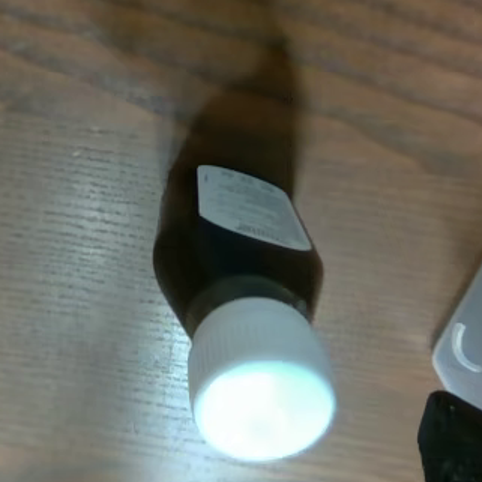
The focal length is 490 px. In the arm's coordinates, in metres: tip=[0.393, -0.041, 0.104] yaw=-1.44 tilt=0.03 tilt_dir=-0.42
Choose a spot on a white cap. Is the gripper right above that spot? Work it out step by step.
White cap: pixel (262, 380)
Where the gripper would land: (184, 407)
Gap right in the picture ~ 0.014 m
Gap up in the picture ~ 0.008 m
Picture right, in the arm's axes = (cos(yaw), sin(yaw)) = (cos(-1.44), sin(-1.44)) = (0.130, -0.991)
Picture up, in the arm's axes = (-sin(yaw), cos(yaw)) = (0.991, 0.130)
Move = gap right * picture right + gap up * picture up = 0.014 * (0.130, -0.991) + 0.008 * (0.991, 0.130) = (0.010, -0.013) m
Goal = tip + move = (0.393, -0.041) + (0.010, -0.013) = (0.403, -0.054) m
Length of the move = sqrt(0.010**2 + (-0.013)**2) = 0.016 m
Lined up (within 0.02 m)? 0.016 < 0.02, so yes
